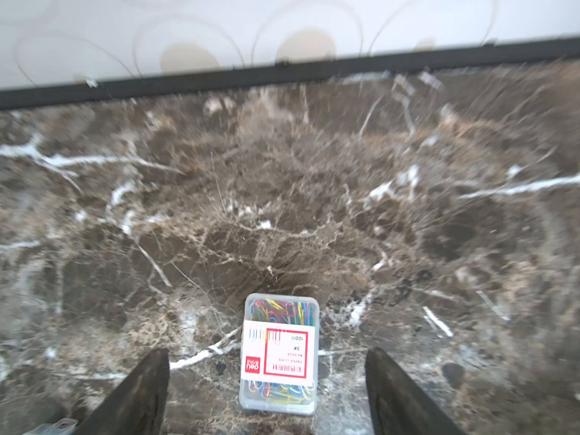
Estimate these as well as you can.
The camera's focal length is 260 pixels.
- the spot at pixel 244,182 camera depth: 21.3 cm
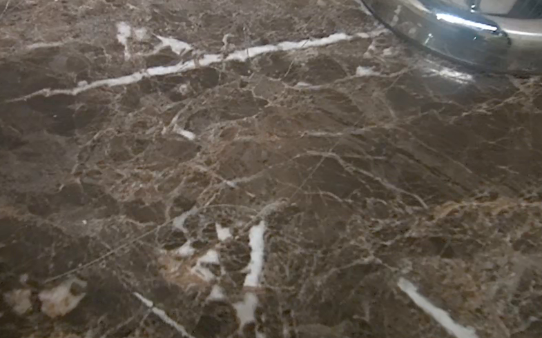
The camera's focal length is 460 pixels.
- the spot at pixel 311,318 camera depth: 16.8 cm
